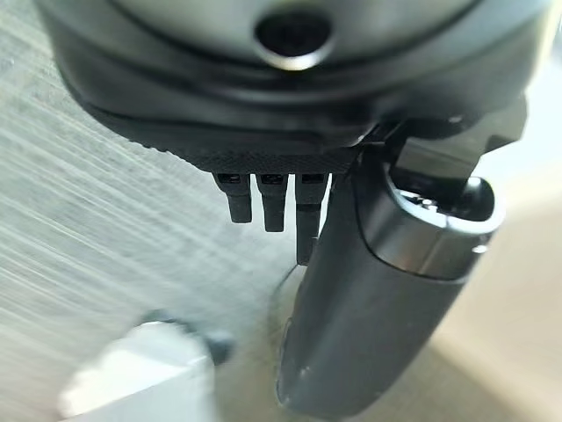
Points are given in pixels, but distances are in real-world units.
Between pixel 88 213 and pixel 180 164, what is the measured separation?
0.199m

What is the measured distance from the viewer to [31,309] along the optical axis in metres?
0.491

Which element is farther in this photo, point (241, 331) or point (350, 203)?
point (241, 331)

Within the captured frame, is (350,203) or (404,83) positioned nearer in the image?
(404,83)

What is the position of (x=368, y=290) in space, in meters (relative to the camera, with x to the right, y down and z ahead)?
(0.022, 0.020, 0.077)

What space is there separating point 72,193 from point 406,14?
0.656 m

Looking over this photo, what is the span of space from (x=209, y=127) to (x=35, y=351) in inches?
26.68

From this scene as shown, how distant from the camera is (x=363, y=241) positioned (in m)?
0.073

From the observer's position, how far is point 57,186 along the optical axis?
513 mm

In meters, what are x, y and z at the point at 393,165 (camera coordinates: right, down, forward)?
(0.026, -0.015, 0.068)

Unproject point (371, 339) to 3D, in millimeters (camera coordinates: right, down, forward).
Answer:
(25, 38, 85)

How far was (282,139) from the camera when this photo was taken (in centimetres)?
6.4

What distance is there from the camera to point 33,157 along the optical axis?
50.3 cm

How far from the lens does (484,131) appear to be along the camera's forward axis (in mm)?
62

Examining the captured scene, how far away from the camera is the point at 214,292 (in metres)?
0.570

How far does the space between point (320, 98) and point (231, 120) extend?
2.0 cm

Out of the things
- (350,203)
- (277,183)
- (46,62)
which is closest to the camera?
(350,203)

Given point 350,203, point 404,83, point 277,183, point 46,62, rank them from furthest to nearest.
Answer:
1. point 46,62
2. point 277,183
3. point 350,203
4. point 404,83

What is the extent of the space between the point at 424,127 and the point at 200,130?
2.06 inches

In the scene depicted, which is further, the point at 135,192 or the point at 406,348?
the point at 135,192

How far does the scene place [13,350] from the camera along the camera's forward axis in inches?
18.73

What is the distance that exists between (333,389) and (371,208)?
71 millimetres

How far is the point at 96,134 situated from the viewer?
0.526m
